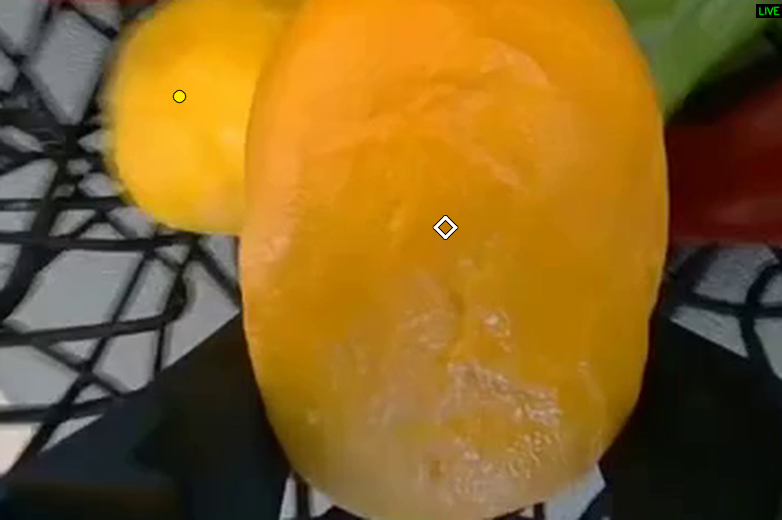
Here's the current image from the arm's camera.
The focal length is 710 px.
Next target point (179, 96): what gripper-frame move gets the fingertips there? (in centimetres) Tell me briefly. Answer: I'd say 4.2 cm left, 2.9 cm up and 2.6 cm forward.
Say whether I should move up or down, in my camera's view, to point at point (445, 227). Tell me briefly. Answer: Up from the camera's view.
